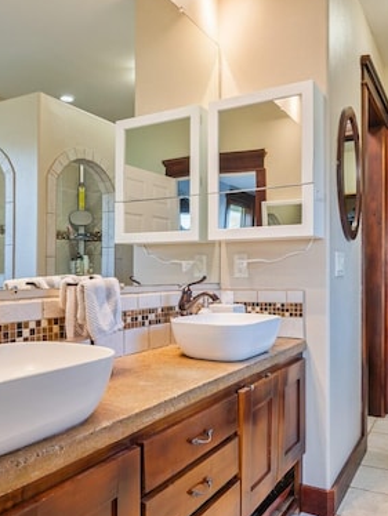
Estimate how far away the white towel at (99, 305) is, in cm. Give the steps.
Endpoints: (99, 276), (105, 336)
Real span ≈ 19.1 cm
Span in the image = √((105 - 99)² + (336 - 276)²) = 60 px
Focal length ≈ 440 px
Distance = focal length · real span / span in the image = 440 · 19.1 / 60 = 140.1 cm
